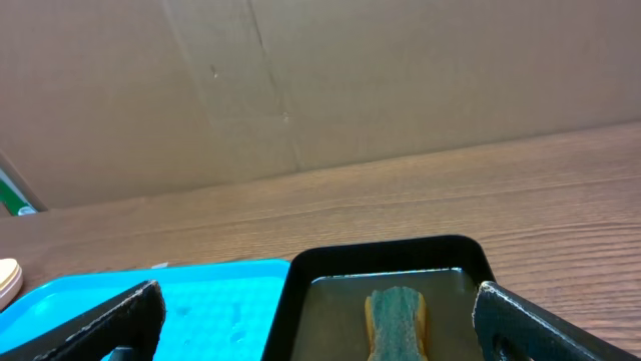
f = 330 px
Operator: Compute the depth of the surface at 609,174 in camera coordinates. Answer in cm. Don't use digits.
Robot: forty-two centimetres
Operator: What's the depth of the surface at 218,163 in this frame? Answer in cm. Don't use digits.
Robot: sixty-nine centimetres
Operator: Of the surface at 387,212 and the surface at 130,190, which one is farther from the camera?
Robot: the surface at 130,190
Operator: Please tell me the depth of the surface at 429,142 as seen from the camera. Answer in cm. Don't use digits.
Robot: sixty centimetres
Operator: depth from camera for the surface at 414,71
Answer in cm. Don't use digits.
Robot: fifty-four centimetres
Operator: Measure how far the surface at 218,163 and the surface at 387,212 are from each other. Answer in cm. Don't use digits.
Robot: thirty-nine centimetres
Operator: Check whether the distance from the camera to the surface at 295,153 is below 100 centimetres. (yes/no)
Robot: yes
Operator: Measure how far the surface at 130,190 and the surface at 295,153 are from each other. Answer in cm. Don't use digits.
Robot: forty-three centimetres
